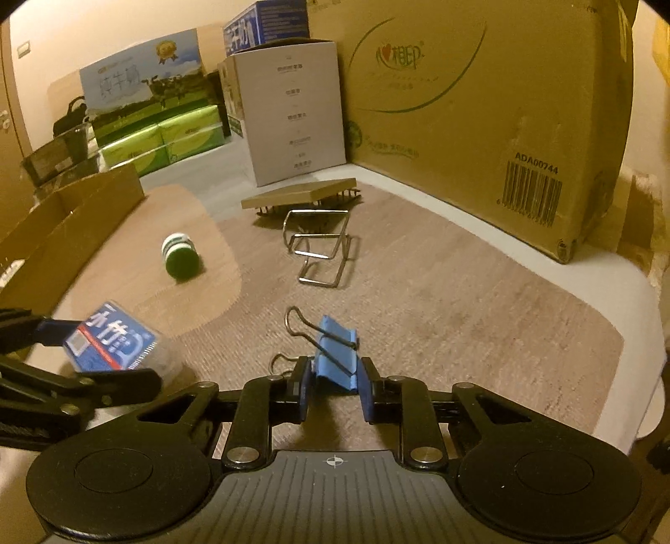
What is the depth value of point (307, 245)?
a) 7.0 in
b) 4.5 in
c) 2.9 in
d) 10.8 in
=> d
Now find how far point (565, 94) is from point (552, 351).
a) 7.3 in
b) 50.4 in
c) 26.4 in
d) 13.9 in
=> a
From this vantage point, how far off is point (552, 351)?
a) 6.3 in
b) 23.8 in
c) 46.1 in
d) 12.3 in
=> a
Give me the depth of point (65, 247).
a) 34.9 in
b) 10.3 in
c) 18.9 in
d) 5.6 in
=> b
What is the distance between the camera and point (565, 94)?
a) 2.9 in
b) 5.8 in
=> b
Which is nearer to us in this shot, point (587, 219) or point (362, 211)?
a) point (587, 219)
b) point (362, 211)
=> a
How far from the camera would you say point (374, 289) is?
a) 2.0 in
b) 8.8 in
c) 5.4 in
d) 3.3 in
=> b
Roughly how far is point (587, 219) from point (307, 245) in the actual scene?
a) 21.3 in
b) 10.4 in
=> b
